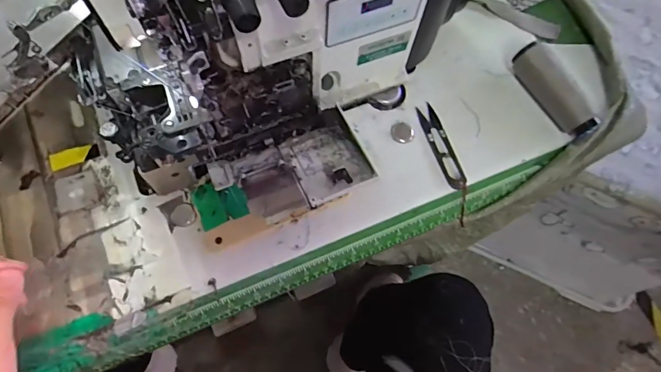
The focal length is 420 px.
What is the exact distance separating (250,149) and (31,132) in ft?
0.750

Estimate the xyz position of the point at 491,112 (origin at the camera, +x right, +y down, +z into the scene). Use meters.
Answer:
(0.180, -0.083, 0.467)

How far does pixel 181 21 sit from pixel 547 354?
4.238ft

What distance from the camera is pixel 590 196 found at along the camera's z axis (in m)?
0.824

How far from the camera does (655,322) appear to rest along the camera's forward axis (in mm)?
1292

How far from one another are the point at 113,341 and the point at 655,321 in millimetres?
1532

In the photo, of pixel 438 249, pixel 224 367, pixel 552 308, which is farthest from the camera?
pixel 552 308

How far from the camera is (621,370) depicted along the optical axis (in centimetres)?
121.8

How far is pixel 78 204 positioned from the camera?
1.312ft

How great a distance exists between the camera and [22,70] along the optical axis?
0.327 metres

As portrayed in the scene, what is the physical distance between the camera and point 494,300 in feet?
4.076

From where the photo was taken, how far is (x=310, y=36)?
338 millimetres

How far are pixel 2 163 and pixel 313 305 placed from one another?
0.882 metres

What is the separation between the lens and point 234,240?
1.305 feet

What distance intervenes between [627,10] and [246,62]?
969 millimetres

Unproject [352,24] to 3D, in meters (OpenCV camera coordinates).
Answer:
(0.019, -0.139, 0.357)

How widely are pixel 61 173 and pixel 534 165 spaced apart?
491 millimetres

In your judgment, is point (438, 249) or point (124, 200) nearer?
point (124, 200)

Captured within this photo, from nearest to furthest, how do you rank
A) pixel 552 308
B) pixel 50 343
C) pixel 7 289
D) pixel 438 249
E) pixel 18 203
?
1. pixel 7 289
2. pixel 50 343
3. pixel 18 203
4. pixel 438 249
5. pixel 552 308

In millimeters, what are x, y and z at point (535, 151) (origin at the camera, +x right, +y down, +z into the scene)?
(222, -38, 454)

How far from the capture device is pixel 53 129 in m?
0.429

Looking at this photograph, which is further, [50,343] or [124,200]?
[124,200]

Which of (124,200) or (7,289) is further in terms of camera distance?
(124,200)
